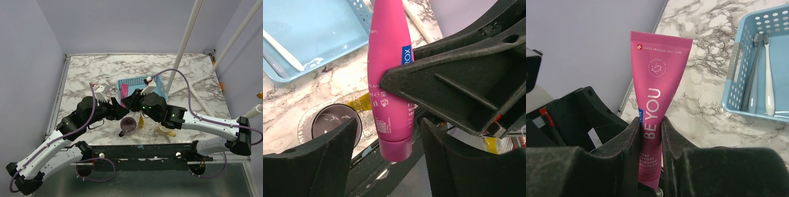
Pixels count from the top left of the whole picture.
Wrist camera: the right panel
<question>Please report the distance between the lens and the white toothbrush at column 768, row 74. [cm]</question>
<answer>33.8 centimetres</answer>
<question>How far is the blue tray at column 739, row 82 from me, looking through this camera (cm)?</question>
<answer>33.7 centimetres</answer>
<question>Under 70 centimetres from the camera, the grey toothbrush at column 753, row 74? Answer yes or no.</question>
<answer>yes</answer>
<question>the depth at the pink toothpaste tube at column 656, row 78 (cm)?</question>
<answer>12.4 centimetres</answer>
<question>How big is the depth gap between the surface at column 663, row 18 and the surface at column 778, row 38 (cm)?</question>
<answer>30.0 centimetres</answer>
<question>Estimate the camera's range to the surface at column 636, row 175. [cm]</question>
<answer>11.0 centimetres</answer>
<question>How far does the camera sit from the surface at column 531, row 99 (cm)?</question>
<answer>15.0 centimetres</answer>
